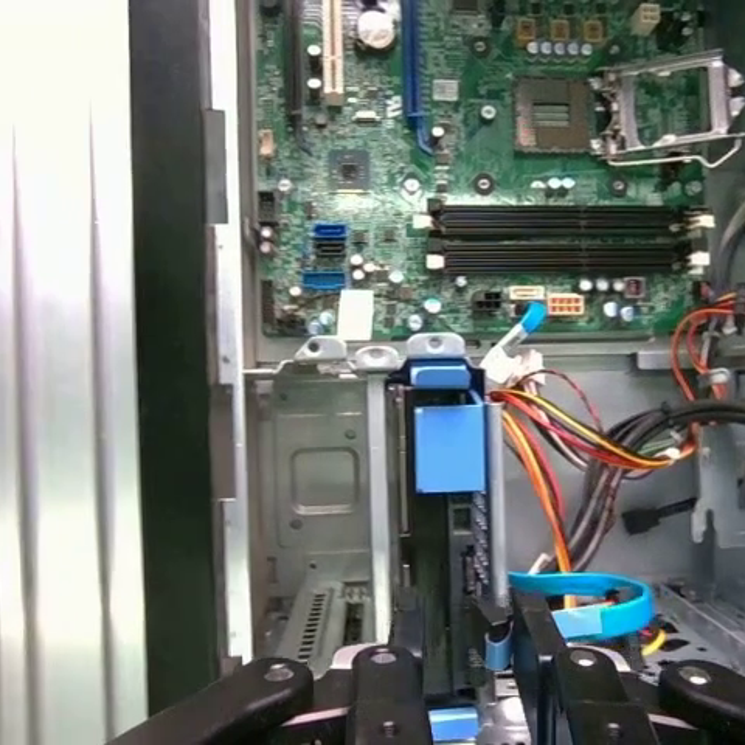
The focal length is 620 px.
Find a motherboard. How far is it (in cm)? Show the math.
Location: (453, 179)
Opposite edges: (258, 169), (702, 169)
Size in pixels = 702 - 258 = 444 px
True size: about 24.5 cm
Distance = focal length * true size / size in pixels = 620 * 24.5 / 444 = 34.2 cm
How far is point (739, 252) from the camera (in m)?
0.355
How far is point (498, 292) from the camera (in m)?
0.325
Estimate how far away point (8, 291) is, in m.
0.329
